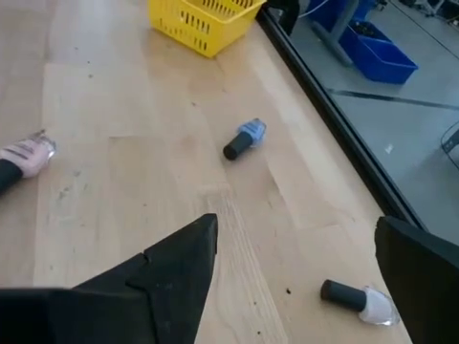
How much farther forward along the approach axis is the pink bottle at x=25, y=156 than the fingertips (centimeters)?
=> 9.6
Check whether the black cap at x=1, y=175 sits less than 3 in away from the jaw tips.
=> No.
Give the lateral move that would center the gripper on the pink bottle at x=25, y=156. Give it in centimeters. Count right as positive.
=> -16.7
